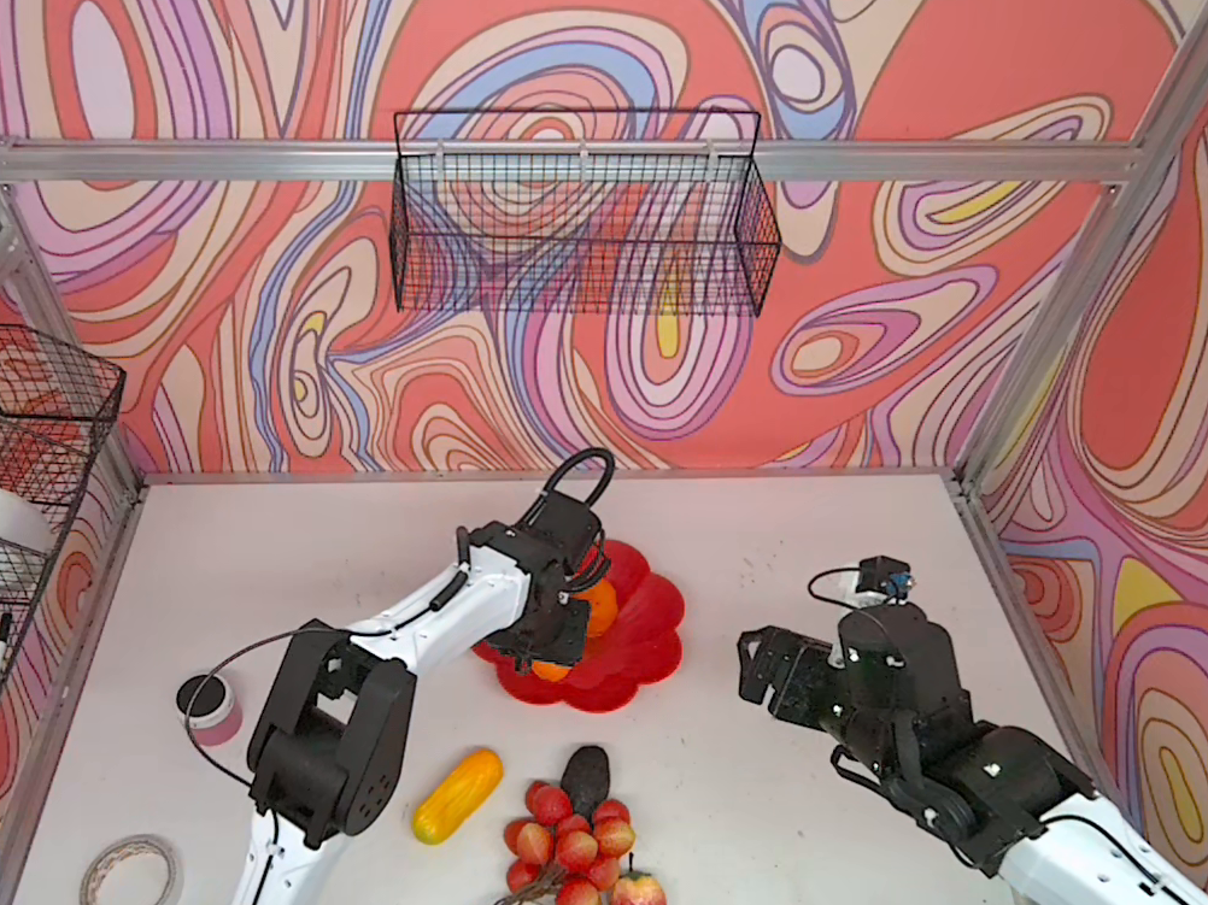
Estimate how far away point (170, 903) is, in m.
0.85
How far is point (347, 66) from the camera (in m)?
0.88
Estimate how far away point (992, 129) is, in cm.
93.0
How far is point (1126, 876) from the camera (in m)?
0.48
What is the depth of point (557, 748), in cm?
95.5
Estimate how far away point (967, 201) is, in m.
0.99
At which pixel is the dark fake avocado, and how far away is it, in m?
(586, 776), 0.906 m
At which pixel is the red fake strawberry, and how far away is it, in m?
(639, 904), 0.817 m
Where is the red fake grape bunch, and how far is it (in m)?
(561, 857), 0.811 m
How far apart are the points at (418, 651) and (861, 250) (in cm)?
76.2
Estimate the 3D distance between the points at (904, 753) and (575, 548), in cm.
36.7
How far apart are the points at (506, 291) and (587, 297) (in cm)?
10.0
